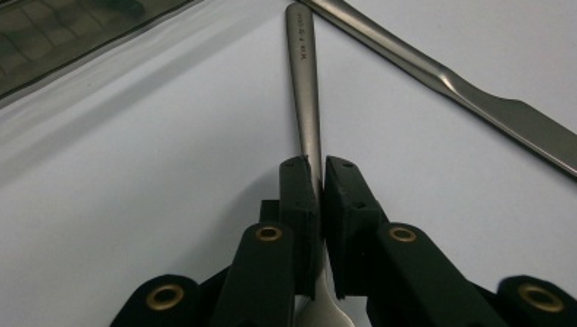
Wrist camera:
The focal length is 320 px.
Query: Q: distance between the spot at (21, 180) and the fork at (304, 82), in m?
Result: 0.112
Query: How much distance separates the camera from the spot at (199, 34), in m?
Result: 0.146
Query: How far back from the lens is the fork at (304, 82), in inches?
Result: 5.3
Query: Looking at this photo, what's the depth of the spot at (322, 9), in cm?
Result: 15.3
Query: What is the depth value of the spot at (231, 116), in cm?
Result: 12.8
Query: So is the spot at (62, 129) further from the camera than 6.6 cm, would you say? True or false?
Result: True.
